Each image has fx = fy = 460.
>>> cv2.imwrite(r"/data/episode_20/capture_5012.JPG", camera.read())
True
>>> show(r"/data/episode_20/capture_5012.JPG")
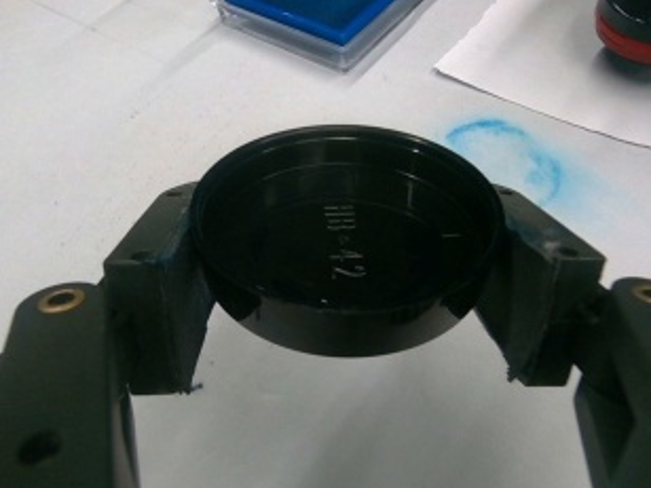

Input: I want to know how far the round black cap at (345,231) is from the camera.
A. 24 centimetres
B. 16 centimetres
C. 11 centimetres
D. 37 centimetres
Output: C. 11 centimetres
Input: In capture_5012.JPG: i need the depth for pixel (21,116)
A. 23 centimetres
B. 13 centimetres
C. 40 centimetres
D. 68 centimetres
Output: A. 23 centimetres
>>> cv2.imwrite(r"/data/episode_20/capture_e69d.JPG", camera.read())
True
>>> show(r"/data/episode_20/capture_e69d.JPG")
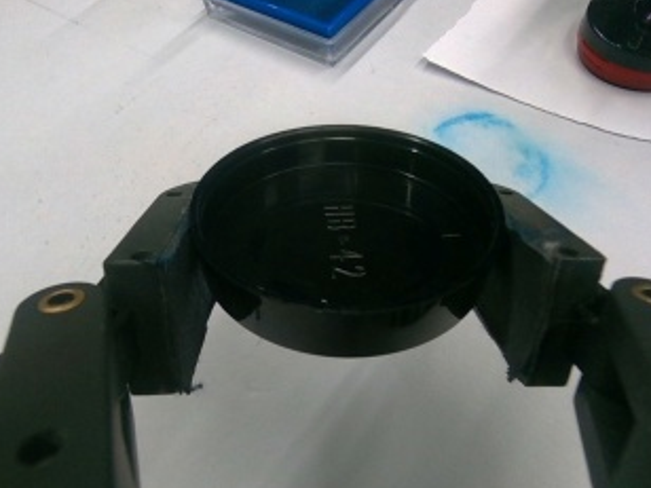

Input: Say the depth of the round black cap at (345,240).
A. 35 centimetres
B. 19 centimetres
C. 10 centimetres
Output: C. 10 centimetres
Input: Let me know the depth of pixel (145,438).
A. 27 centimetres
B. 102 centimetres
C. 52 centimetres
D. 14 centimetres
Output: D. 14 centimetres
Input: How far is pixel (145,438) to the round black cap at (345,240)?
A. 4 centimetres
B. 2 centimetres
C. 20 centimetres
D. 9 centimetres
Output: D. 9 centimetres
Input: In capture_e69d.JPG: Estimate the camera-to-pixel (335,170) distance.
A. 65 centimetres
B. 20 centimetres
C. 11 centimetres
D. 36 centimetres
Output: C. 11 centimetres
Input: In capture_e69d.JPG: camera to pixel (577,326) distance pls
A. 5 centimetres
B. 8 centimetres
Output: B. 8 centimetres
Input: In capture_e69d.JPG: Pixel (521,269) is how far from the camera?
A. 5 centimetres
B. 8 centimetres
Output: B. 8 centimetres
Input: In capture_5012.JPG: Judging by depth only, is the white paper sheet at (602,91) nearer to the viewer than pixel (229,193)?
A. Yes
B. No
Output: B. No
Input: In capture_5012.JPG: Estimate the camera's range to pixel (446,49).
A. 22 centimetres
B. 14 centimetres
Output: A. 22 centimetres
